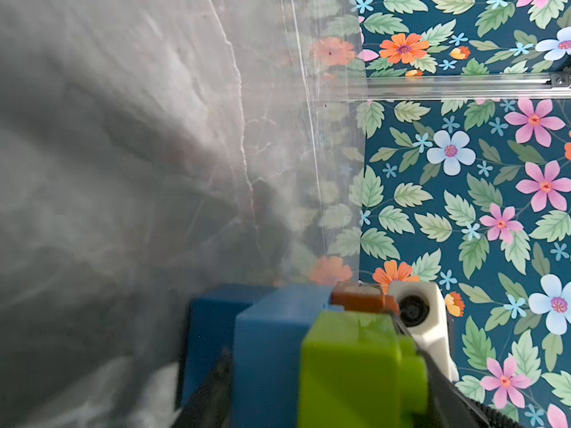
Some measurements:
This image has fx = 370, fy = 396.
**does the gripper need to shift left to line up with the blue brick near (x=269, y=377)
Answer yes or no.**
Yes.

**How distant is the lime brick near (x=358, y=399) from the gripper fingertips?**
About 0.03m.

